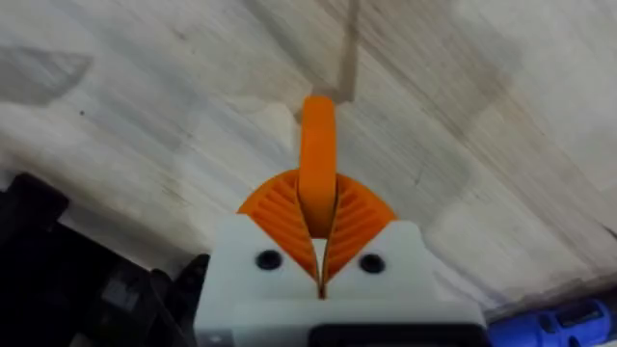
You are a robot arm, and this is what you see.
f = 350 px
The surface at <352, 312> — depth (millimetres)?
115 mm
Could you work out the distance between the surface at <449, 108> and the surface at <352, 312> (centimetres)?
18 cm
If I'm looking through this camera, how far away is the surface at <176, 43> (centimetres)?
24 cm
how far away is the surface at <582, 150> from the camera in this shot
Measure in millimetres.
259 mm
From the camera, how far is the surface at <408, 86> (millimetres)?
241 mm
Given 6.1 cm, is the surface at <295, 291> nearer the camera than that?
No
